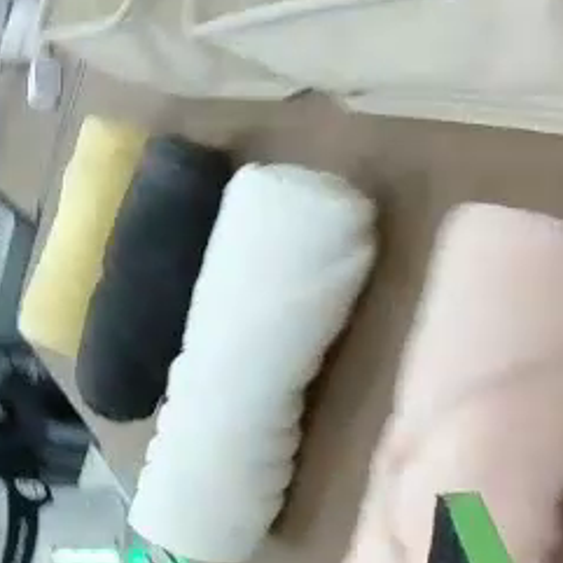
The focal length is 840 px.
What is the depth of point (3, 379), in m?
2.108
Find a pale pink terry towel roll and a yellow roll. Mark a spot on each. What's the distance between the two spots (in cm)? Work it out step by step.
Pale pink terry towel roll: at (531, 300), depth ~ 26.8 cm
Yellow roll: at (101, 167), depth ~ 72.8 cm
Offset in the image plane ~ 23.3 cm
Depth offset = 72.8 - 26.8 = 46.0 cm
Straight-line distance = sqrt(offset in the image plane**2 + depth offset**2) = sqrt(23.3**2 + 46.0**2) = 51.6 cm
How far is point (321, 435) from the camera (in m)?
0.461
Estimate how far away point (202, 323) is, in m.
0.444
